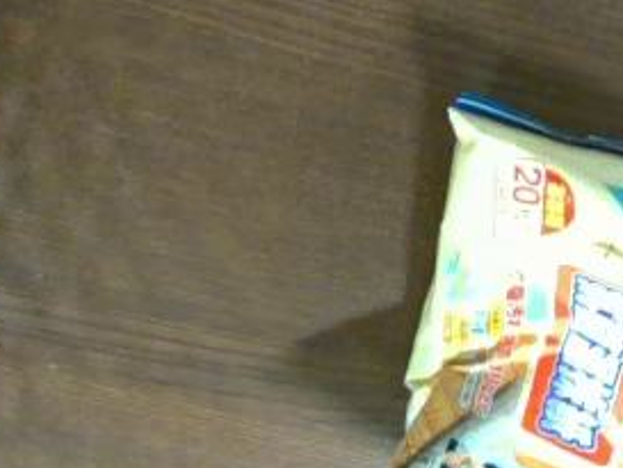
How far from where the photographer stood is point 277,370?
14.46 inches

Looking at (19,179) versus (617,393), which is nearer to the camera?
(617,393)

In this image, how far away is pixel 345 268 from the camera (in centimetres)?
36.0

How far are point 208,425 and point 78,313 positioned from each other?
0.275ft

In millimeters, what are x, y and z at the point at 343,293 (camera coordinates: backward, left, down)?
(-362, -15, 28)

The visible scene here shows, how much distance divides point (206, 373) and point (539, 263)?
6.51 inches

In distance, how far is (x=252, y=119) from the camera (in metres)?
0.349

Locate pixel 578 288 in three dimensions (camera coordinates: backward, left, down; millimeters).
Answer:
(-322, -114, 23)

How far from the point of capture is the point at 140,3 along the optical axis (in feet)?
1.115

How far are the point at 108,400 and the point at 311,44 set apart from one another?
19.9 centimetres

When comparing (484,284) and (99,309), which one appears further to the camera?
(99,309)

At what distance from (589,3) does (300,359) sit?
218mm

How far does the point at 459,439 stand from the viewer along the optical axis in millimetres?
328

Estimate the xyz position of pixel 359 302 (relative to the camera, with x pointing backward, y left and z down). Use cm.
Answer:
(-36.2, -2.3, 3.2)

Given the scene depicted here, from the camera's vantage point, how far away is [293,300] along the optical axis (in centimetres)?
36.2

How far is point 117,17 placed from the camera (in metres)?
0.341

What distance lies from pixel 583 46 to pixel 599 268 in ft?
0.346

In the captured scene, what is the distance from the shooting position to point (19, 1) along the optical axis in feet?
1.113

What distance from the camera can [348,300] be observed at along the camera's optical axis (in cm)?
36.2

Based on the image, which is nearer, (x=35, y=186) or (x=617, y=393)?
(x=617, y=393)

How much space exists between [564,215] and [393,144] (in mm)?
84
